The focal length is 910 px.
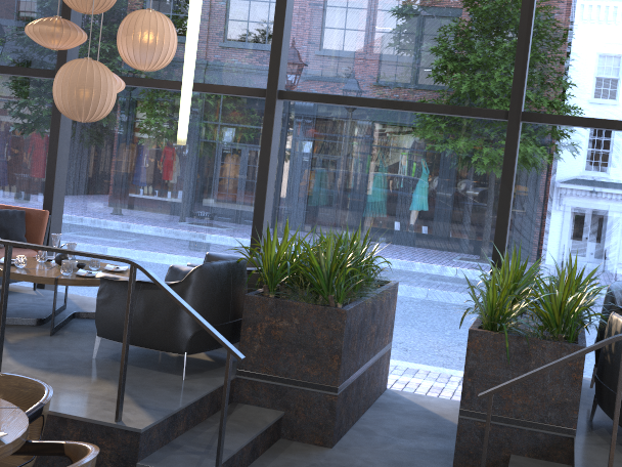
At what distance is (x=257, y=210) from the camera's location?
310 inches

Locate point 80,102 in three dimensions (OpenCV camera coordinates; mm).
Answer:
(-1690, -956, 6623)

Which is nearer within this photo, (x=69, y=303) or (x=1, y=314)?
(x=1, y=314)

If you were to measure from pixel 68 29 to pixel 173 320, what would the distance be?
255cm

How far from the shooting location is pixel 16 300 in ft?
25.6

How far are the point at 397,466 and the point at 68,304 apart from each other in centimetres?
352

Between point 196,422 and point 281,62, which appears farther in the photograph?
point 281,62

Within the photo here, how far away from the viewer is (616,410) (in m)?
4.12

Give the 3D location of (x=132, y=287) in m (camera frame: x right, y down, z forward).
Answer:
(-0.93, 0.28, 4.73)

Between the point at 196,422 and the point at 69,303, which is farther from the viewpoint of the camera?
the point at 69,303

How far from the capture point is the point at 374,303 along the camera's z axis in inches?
263

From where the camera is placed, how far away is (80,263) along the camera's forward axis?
23.4ft

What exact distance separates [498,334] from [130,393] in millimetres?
2231

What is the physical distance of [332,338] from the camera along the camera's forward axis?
5.84 metres

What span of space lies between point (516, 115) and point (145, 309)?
3.37m

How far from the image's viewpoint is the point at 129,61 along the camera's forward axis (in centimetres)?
700

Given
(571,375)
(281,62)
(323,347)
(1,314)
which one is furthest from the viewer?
(281,62)

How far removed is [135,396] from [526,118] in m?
3.86

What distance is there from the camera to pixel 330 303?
590 centimetres

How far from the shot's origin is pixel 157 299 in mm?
5798

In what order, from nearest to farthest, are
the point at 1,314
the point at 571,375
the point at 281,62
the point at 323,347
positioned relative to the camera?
the point at 1,314 < the point at 571,375 < the point at 323,347 < the point at 281,62

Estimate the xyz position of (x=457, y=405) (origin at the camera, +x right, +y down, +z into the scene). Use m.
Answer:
(1.18, 1.37, 7.33)

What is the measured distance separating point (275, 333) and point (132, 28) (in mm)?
2651
